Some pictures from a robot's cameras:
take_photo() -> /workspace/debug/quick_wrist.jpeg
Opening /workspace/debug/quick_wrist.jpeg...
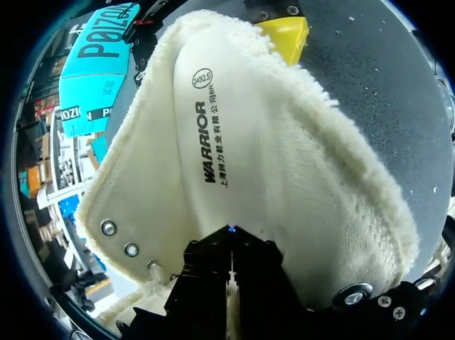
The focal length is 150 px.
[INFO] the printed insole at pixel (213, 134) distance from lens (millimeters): 86
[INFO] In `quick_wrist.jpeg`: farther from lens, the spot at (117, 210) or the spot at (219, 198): spot at (219, 198)
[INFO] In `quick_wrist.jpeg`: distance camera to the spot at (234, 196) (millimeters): 93
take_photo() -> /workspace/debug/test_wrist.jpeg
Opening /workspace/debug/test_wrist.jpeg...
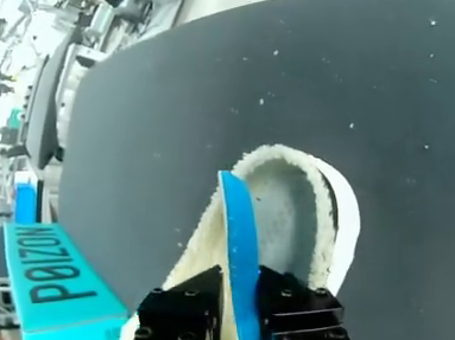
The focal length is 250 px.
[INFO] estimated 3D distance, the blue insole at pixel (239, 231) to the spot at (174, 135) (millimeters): 160
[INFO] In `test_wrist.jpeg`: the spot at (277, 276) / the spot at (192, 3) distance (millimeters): 1886
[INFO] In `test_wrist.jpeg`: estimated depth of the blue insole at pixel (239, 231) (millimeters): 110
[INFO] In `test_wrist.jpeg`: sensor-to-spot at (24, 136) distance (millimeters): 2219
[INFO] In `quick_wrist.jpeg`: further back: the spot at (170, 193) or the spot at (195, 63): spot at (170, 193)
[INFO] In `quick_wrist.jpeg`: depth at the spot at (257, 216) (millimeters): 89
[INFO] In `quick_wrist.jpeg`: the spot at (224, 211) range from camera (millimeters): 101
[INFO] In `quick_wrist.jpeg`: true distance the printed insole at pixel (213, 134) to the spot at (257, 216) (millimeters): 56
